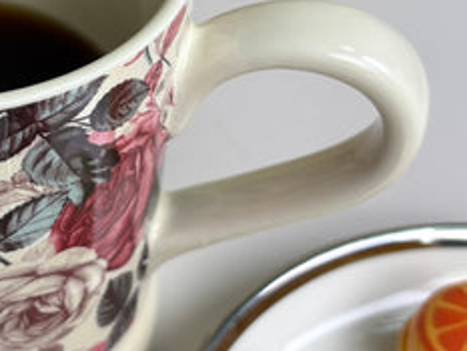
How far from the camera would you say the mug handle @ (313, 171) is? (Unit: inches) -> 13.8 inches.
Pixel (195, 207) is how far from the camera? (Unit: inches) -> 14.2 inches.
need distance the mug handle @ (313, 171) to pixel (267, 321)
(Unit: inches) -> 1.5 inches.
